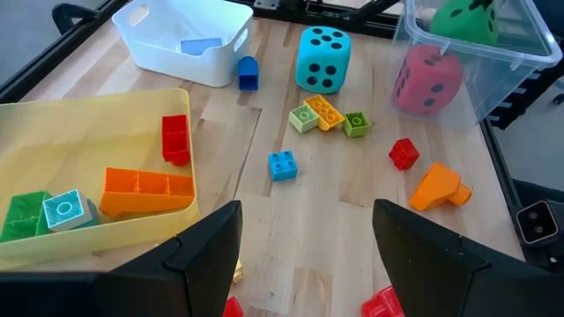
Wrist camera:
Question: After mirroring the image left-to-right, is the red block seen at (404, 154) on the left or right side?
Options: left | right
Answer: left

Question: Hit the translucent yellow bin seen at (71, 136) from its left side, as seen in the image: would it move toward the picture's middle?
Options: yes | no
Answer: yes

